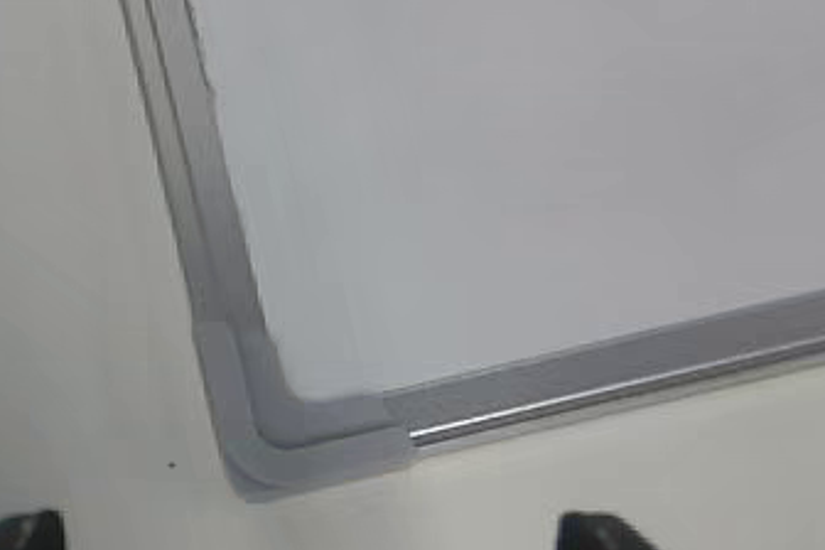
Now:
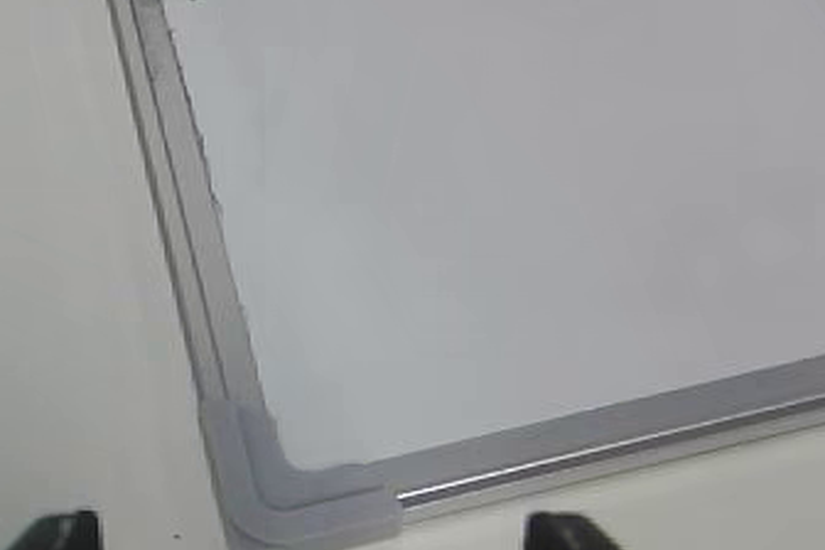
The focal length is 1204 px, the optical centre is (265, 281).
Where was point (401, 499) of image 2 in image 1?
[414, 438]
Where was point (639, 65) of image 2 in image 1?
out of view
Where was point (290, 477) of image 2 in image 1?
[294, 410]
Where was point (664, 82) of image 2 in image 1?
out of view
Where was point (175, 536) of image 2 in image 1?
[168, 473]
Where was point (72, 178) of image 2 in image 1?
[46, 53]
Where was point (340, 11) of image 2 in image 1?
out of view
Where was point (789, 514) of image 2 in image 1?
out of view
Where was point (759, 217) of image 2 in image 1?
out of view
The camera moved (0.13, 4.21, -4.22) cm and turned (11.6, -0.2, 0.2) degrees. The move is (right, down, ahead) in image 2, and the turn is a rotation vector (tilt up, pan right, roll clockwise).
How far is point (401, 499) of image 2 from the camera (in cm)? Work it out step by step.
In image 1: (414, 438)
Lens distortion: small
Without the rotation = (414, 438) rotated by (-11.6, 0.2, -0.2) degrees = (427, 696)
Shift in y = 696 - 499 = 197 px
Pixels from centre = 696 - 281 = 415 px
Depth = (focal length × move down - pixels from centre × move ahead) / shift = (1204 × 4.21 - 415 × (-4.22)) / 197 = (5068.84 - (-1751.3)) / 197 = 6820.14 / 197 = 34.6 cm
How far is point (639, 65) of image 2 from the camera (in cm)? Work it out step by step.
In image 1: out of view, so can't triangulate
Depth by eye ≈ 42.0 cm
